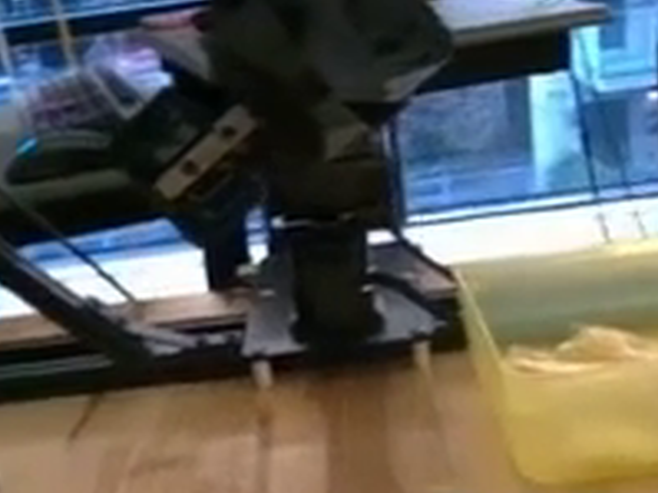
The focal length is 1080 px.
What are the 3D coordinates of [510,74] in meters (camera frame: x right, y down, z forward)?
(0.200, -0.186, 1.205)

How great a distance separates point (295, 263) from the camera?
0.713m

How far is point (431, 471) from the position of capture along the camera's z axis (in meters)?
0.563

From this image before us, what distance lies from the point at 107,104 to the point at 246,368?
2.071ft

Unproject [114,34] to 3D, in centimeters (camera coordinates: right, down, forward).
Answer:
(-69.6, -67.7, 356.4)

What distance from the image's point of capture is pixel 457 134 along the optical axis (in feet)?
11.873

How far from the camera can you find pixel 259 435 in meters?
0.631

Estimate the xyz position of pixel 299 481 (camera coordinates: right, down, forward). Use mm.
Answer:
(-16, 128, 572)

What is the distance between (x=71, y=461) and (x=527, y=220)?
304.9 cm

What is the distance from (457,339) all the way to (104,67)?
1.002m

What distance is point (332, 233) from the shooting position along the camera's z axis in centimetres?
70.8

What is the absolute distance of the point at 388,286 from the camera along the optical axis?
0.755 meters

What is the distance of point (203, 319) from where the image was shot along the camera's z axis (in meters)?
0.776

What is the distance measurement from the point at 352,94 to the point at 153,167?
104mm

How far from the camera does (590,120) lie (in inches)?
143.72

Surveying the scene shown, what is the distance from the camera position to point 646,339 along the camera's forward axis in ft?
2.263
